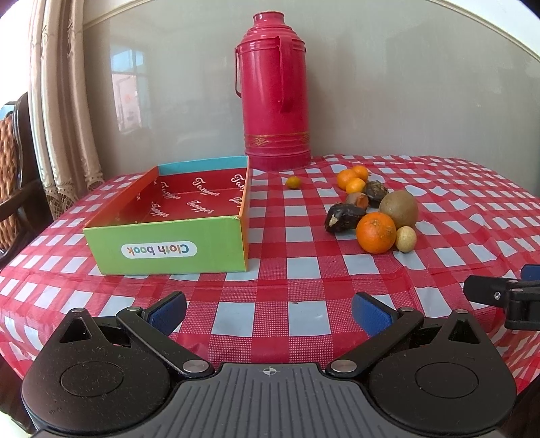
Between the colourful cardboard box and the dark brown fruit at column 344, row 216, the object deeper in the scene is the dark brown fruit.
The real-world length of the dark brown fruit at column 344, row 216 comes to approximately five centimetres.
